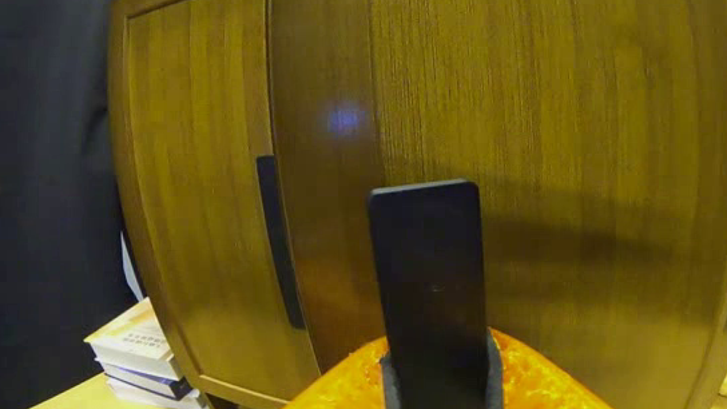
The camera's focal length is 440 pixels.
Operator: I want to know how far point 619,288 is from the camera.
Robot: approx. 177 millimeters
Operator: Quick one: depth of point 321,15?
Robot: approx. 136 millimeters
Operator: Which is nearer to the camera, would you say: point 210,59 or point 524,392?
Robot: point 524,392
Operator: If you measured straight from point 619,288 to point 210,59 with a ruler, what would you get?
Robot: approx. 335 millimeters
